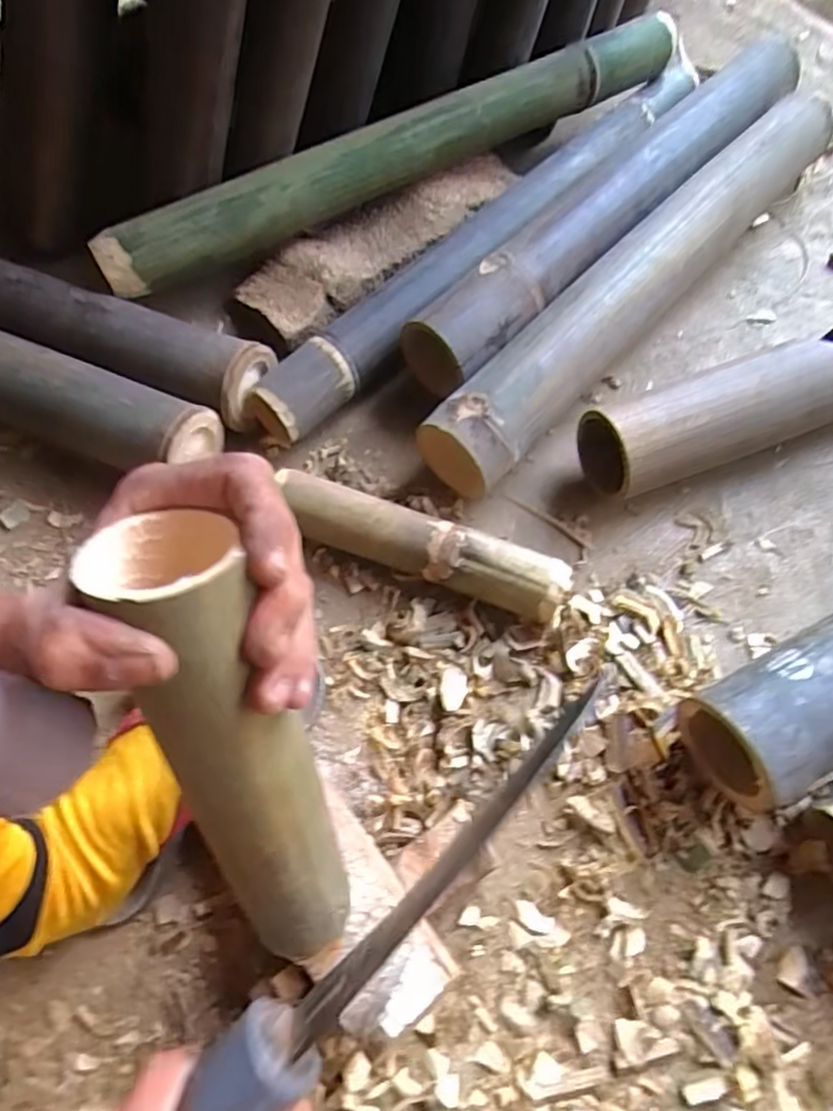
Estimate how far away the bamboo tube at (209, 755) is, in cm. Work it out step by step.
Edge pixels: (123, 517), (341, 936)
True size ≈ 19.3 cm
Apparent size = √((341 - 123)² + (936 - 517)²) = 472 px
Focal length ≈ 630 px
Distance from the camera = focal length × true size / apparent size = 630 × 19.3 / 472 = 25.8 cm
